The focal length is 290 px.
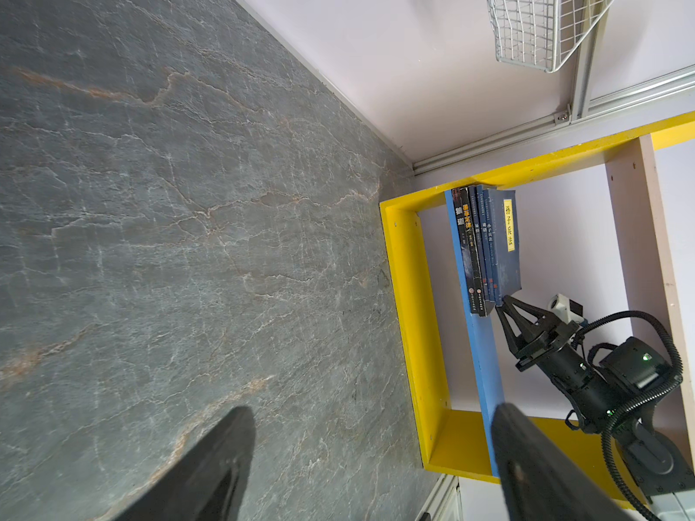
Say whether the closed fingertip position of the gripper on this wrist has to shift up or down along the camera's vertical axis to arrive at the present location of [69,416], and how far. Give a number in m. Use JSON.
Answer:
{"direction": "down", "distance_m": 0.040}

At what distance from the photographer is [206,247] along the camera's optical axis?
281 millimetres

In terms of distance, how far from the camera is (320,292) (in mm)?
403

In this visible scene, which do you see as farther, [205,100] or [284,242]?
[284,242]

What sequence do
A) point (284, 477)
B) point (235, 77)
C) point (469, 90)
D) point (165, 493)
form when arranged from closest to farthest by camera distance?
point (165, 493)
point (284, 477)
point (235, 77)
point (469, 90)

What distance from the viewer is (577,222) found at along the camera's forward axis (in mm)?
605

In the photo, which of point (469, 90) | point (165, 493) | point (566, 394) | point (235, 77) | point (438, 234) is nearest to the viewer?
point (165, 493)

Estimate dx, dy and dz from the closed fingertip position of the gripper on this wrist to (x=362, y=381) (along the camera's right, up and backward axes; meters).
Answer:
(0.020, -0.126, -0.361)

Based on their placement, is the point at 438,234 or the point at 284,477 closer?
the point at 284,477

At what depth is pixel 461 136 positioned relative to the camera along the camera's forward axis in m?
0.724

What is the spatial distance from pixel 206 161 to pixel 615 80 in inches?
29.83

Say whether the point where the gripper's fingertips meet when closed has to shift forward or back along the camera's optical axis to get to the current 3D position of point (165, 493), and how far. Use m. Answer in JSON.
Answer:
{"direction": "back", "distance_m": 0.026}

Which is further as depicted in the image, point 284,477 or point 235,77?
point 235,77

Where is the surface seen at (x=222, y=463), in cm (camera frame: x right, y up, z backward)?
(-3.4, -5.2, -8.4)

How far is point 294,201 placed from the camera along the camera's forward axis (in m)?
0.386

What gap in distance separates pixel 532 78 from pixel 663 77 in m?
0.269

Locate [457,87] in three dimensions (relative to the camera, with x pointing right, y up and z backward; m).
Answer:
(0.219, 0.320, -0.560)

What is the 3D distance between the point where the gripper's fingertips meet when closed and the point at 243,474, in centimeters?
4.0

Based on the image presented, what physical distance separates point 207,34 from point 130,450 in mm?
357

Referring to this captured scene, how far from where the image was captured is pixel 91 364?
0.677ft

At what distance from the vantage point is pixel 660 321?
383 mm

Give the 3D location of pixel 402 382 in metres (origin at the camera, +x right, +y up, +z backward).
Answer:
(0.110, -0.221, -0.565)

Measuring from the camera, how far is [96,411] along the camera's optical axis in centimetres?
20.5

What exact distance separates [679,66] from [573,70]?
20.9 centimetres

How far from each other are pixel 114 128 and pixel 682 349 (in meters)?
0.655

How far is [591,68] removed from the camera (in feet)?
1.566

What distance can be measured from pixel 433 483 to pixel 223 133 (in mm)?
708
